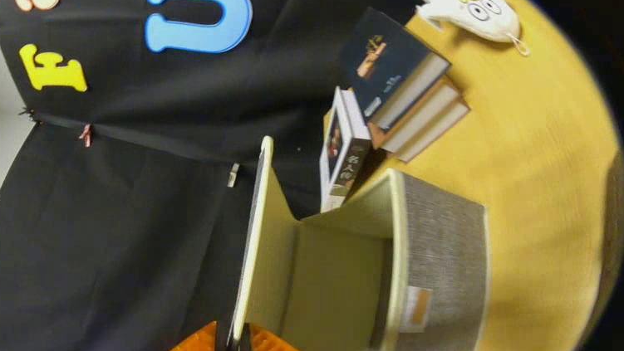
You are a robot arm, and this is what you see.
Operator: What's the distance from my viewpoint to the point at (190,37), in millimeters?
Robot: 662 millimeters
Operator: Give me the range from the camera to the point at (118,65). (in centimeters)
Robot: 71.2 centimeters
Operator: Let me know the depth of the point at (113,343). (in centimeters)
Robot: 60.1 centimeters
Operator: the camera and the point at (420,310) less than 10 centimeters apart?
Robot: No
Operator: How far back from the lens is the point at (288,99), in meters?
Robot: 0.891 meters
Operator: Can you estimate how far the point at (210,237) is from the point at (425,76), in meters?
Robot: 0.967 meters
